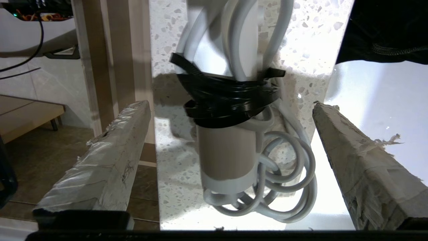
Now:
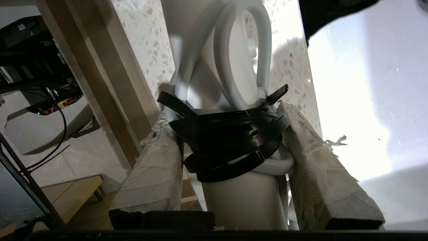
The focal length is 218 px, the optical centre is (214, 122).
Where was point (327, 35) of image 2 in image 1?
[344, 69]
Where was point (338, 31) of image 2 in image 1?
[354, 71]
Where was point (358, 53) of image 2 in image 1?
[362, 99]
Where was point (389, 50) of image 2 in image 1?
[389, 108]
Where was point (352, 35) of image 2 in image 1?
[364, 80]
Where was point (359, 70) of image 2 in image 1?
[355, 115]
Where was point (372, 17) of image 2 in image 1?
[390, 72]
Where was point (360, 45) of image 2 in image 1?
[367, 92]
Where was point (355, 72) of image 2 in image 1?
[350, 116]
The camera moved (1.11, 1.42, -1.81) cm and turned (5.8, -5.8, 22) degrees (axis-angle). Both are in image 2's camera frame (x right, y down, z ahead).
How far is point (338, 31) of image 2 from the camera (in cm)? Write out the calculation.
Match in image 1: (354, 71)
Lens distortion: small
Without the rotation = (354, 71) rotated by (-5.8, 5.8, -22) degrees = (355, 36)
Shift in x = 355 - 338 = 17 px
Pixels from centre = 355 - 214 = 141 px
Depth = (focal length × move right - pixels from centre × move ahead) / shift = (218 × 1.11 - 141 × (-1.81)) / 17 = (241.98 - (-255.21)) / 17 = 497.19 / 17 = 29.2 cm
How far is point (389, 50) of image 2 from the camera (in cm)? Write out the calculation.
Match in image 1: (389, 108)
Lens distortion: small
Without the rotation = (389, 108) rotated by (-5.8, 5.8, -22) degrees = (409, 56)
Shift in x = 409 - 389 = 20 px
Pixels from centre = 409 - 214 = 195 px
Depth = (focal length × move right - pixels from centre × move ahead) / shift = (218 × 1.11 - 195 × (-1.81)) / 20 = (241.98 - (-352.95)) / 20 = 594.93 / 20 = 29.7 cm
